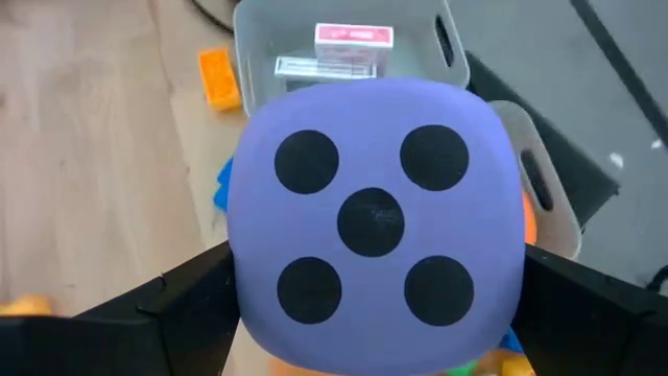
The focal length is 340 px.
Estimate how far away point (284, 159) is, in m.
0.085
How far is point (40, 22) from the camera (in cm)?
40.5
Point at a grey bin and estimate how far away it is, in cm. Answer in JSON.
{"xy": [275, 22], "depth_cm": 33.9}
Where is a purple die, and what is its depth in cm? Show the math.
Position in the image: (377, 214)
Endpoints: (229, 226), (522, 226)
Size in the image = 522 − 229 = 293 px
True size ≈ 7.3 cm
Distance from the camera = focal length × true size / size in the image = 340 × 7.3 / 293 = 8.5 cm
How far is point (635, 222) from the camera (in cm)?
118.9
